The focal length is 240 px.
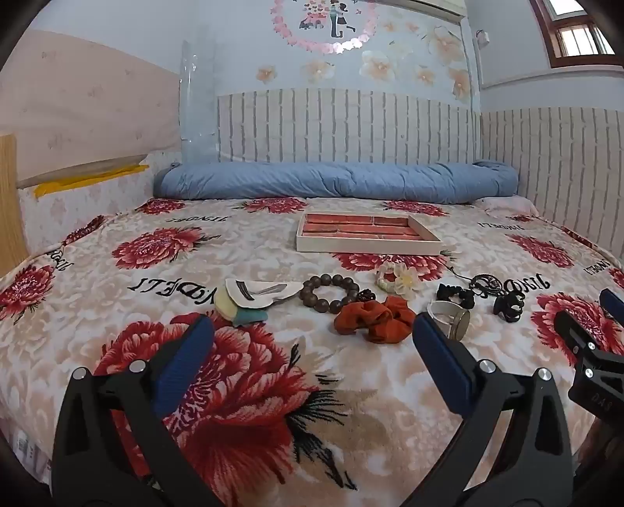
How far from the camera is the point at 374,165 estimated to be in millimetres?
1183

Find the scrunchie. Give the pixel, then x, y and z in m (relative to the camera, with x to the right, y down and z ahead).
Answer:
(374, 316), at (0.064, 0.070, 0.236)

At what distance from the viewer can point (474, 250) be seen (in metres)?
0.517

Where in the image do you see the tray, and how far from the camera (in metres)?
[366,247], 0.500 metres

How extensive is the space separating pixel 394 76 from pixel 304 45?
0.610m

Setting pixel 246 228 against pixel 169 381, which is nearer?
pixel 169 381

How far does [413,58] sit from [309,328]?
1.741m

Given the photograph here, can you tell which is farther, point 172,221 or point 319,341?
point 172,221

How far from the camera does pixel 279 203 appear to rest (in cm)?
94.2

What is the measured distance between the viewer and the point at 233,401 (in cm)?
17.5

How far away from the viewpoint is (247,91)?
124.5 cm

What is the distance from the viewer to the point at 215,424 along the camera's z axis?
0.150 metres

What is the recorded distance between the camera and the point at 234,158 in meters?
1.416

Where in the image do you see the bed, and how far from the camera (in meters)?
(117, 304), 0.292 meters

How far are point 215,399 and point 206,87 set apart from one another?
5.513ft

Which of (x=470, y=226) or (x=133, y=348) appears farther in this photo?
(x=470, y=226)

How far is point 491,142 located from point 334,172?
120.2cm

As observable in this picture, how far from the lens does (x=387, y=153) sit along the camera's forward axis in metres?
1.399

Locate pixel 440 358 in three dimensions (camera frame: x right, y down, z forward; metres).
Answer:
(0.051, 0.043, 0.078)

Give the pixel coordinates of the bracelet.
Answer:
[329, 291]

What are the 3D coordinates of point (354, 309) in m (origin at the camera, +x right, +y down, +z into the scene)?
(0.047, 0.067, 0.255)
